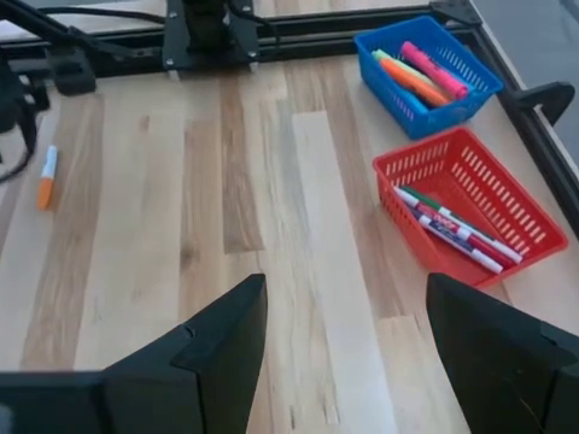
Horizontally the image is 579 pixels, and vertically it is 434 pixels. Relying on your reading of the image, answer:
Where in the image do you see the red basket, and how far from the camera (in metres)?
[471,206], 0.402 metres

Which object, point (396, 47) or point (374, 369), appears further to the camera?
point (396, 47)

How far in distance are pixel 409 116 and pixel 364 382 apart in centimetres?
28.6

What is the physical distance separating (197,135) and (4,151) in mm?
225

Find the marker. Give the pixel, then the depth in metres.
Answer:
(46, 181), 0.438 metres

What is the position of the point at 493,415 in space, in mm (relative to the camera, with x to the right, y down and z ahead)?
(39, 38, 72)

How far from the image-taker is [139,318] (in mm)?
360

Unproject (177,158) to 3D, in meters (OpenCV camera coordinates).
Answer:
(-0.128, -0.067, 0.457)

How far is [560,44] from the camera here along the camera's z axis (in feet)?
6.17

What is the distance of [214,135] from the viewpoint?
474mm

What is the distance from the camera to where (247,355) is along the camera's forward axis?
0.09m

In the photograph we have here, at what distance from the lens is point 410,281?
0.37 m

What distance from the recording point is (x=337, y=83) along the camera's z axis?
51.3cm

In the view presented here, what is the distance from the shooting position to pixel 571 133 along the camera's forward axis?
5.180 feet

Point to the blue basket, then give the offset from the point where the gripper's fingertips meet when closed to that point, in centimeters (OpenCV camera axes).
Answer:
(428, 72), offset (15.6, -19.7, 36.6)

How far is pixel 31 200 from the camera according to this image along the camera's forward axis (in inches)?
17.07

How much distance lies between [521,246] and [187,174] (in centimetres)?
35.4

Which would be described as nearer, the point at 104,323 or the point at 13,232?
the point at 104,323

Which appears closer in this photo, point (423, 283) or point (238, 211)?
point (423, 283)

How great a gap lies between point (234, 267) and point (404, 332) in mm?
169
